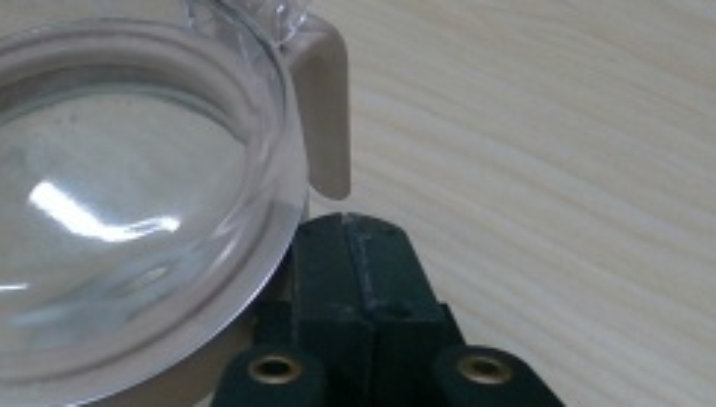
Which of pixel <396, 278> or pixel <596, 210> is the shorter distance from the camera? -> Pixel <396, 278>.
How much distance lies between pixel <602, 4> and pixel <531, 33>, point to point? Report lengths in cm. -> 3.8 cm.
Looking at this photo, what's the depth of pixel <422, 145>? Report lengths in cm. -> 23.1 cm.
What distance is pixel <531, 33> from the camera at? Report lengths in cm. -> 27.2 cm.
